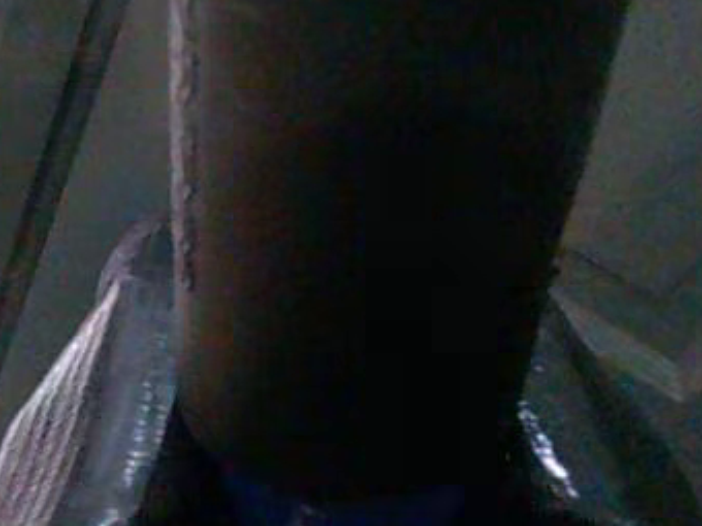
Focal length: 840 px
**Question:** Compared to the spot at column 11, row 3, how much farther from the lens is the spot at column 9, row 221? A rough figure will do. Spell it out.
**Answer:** Twelve centimetres

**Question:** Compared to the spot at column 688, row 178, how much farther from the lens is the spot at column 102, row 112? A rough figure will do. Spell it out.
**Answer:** Eight centimetres

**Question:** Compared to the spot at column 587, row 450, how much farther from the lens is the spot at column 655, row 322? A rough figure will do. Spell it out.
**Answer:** Thirty-nine centimetres

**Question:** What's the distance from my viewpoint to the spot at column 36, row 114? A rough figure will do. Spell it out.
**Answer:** Fifty-one centimetres

